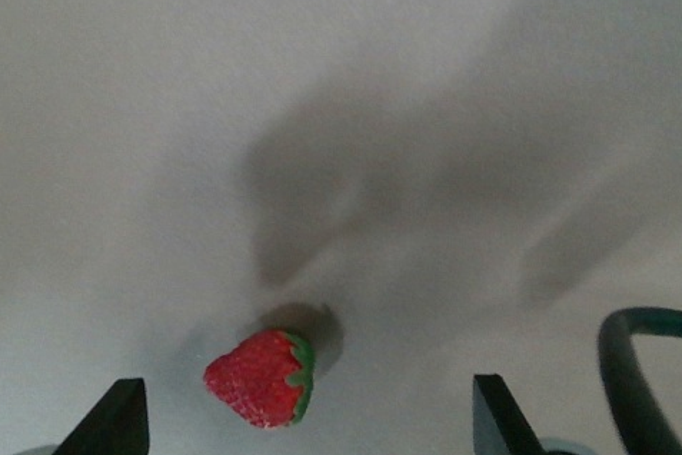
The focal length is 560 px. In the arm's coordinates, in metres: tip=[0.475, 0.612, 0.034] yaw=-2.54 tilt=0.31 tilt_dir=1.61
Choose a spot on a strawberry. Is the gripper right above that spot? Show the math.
Strawberry: pixel (262, 379)
Spot straight below the gripper: (332, 312)
Error right in the image ≈ -0.019 m
Error up in the image ≈ -0.011 m
Image right, in the arm's axes = (cos(yaw), sin(yaw)) = (cos(-2.54), sin(-2.54)) = (-0.824, -0.566)
Image up, in the arm's axes = (-sin(yaw), cos(yaw)) = (0.566, -0.824)
Move = error right * image right + error up * image up = -0.019 * (-0.824, -0.566) + (-0.011) * (0.566, -0.824) = (0.009, 0.020) m
New position = tip + move = (0.475, 0.612) + (0.009, 0.020) = (0.484, 0.632) m
Length of the move = sqrt(0.009^2 + 0.020^2) = 0.022 m
Lined up (within 0.02 m)? 0.022 >= 0.02, so no
